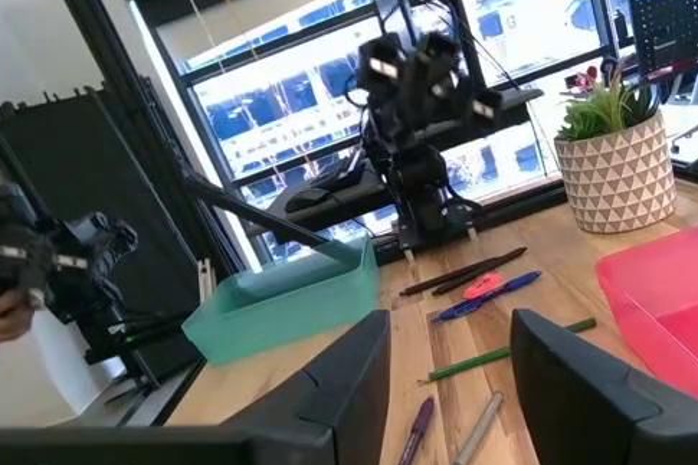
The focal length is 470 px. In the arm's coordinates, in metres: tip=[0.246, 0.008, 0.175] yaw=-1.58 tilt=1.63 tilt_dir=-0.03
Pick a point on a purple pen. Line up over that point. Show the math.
Purple pen: pixel (420, 428)
Going straight down, the gripper lands: below the image
Offset right in the image ~ -0.065 m
Offset up in the image ~ 0.213 m
Image right, in the arm's axes = (cos(yaw), sin(yaw)) = (cos(-1.58), sin(-1.58)) = (-0.009, -1.000)
Image up, in the arm's axes = (-sin(yaw), cos(yaw)) = (1.000, -0.009)
Move = offset right * image right + offset up * image up = -0.065 * (-0.009, -1.000) + 0.213 * (1.000, -0.009) = (0.214, 0.063) m
New position = tip + move = (0.246, 0.008) + (0.214, 0.063) = (0.460, 0.071) m
Length of the move = sqrt(0.214**2 + 0.063**2) = 0.223 m
Lined up before the move (within 0.02 m)? 0.223 >= 0.02, so no
